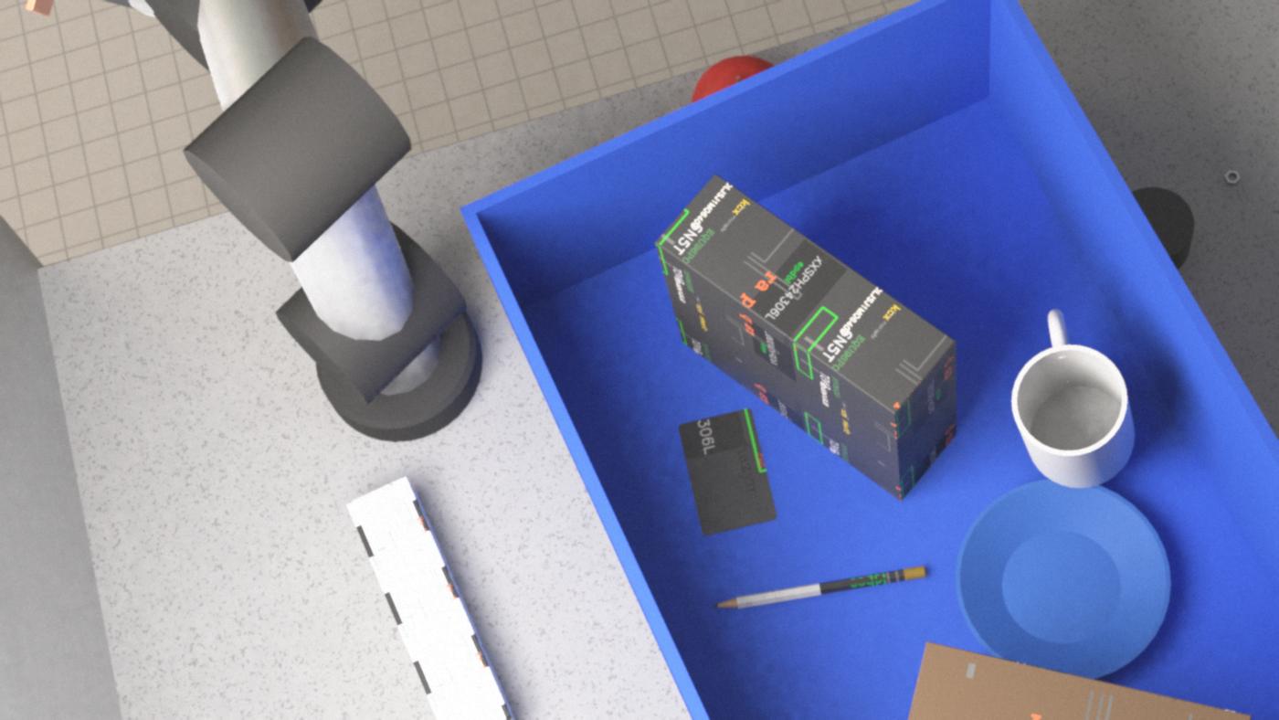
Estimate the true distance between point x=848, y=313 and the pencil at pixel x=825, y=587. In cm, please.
~21 cm
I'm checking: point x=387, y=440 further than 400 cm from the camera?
Nope
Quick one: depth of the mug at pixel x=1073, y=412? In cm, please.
It's roughly 168 cm from the lens.
